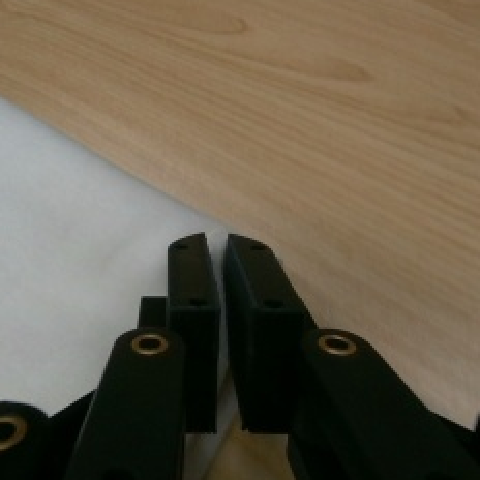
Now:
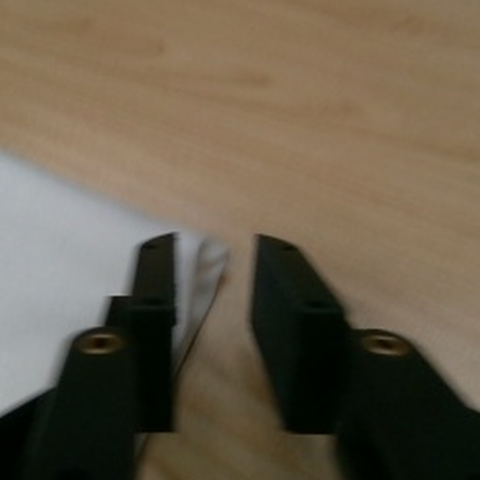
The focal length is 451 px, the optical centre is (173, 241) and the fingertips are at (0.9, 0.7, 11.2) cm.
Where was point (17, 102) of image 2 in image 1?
[76, 71]
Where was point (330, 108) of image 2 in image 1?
[437, 112]
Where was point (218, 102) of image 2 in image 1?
[306, 92]
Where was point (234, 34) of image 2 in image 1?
[330, 18]
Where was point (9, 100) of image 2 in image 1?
[67, 68]
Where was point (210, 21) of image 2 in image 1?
[302, 1]
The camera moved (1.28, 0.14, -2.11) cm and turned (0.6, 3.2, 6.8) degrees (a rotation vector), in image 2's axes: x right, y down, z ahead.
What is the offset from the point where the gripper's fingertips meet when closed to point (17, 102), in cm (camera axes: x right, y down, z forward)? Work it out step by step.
Match in image 1: (76, 71)
Lens distortion: small
Without the rotation = (76, 71) rotated by (-0.6, -3.2, -6.8) degrees = (30, 88)
Parallax in y = 88 - 102 = -14 px
Pixels from centre = 88 - 241 = -153 px
Depth = (focal length × move down - pixels from centre × move ahead) / parallax = (451 × 0.14 - (-153) × (-2.11)) / (-14) = (63.14 - 322.83) / (-14) = -259.69 / (-14) = 18.5 cm
Right of the camera = (x - centre x) × depth / focal length = (17 - 173) × 18.5 / 451 = -6.4 cm
Down from the camera = (y - centre y) × depth / focal length = (102 - 241) × 18.5 / 451 = -5.7 cm
Offset = (right, down, depth) - fingertips = (-6.4, -5.7, 18.5) - (0.9, 0.7, 11.2) = (-7.3, -6.4, 7.3) cm
Between the fingers? no
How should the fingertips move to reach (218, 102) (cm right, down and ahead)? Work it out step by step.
Match in image 1: (306, 92)
Lens distortion: small
Without the rotation = (306, 92) rotated by (-0.6, -3.2, -6.8) degrees = (261, 86)
Parallax in x = 261 - 218 = 43 px
Pixels from centre = 261 - 173 = 88 px
Depth = (focal length × move right - pixels from centre × move ahead) / parallax = (451 × 1.28 - 88 × (-2.11)) / 43 = (577.28 - (-185.68)) / 43 = 762.96 / 43 = 17.7 cm
Right of the camera = (x - centre x) × depth / focal length = (218 - 173) × 17.7 / 451 = 1.8 cm
Down from the camera = (y - centre y) × depth / focal length = (102 - 241) × 17.7 / 451 = -5.5 cm
Offset = (right, down, depth) - fingertips = (1.8, -5.5, 17.7) - (0.9, 0.7, 11.2) = (0.9, -6.2, 6.5) cm
Between the fingers? no
